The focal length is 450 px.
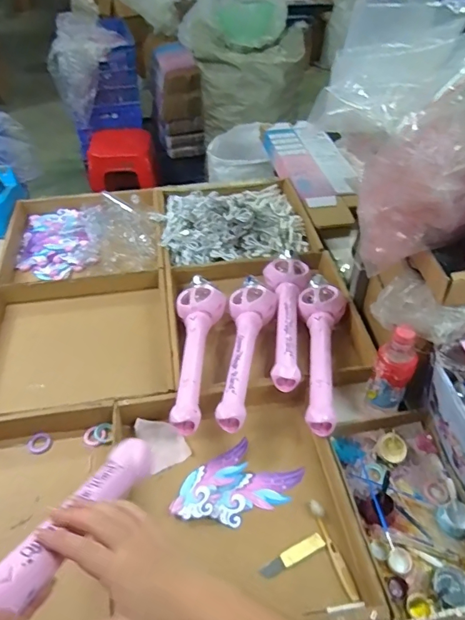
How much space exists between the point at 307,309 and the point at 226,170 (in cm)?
86.4

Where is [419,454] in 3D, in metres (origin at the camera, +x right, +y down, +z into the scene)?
(0.316, 0.244, 0.761)

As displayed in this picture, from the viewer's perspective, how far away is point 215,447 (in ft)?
2.547

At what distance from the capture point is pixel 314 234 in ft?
3.646

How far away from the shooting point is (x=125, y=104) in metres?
2.227

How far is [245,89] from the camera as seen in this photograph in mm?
1946

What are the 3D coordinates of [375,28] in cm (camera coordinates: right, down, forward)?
(17.1, -33.6, 53.9)

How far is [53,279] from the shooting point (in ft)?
3.500

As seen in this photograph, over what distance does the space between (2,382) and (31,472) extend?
20.2cm

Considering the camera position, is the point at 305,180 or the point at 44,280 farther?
the point at 305,180

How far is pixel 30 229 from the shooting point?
118.4cm

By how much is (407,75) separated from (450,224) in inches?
8.06

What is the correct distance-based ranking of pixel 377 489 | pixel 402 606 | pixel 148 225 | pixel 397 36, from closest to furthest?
pixel 397 36 < pixel 402 606 < pixel 377 489 < pixel 148 225

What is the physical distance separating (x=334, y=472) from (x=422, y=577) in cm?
18.0

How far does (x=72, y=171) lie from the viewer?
2.557 metres

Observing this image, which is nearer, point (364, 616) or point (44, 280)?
point (364, 616)

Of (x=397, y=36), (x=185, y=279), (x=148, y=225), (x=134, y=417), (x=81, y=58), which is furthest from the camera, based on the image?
(x=81, y=58)

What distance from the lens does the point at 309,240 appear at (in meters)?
1.108

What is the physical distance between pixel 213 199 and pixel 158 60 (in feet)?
5.264

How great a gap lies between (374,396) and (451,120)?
0.439 metres

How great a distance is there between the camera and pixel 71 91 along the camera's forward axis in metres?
2.015

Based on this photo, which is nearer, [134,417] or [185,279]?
[134,417]

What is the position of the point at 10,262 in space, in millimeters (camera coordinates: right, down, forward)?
(-533, -115, 1087)
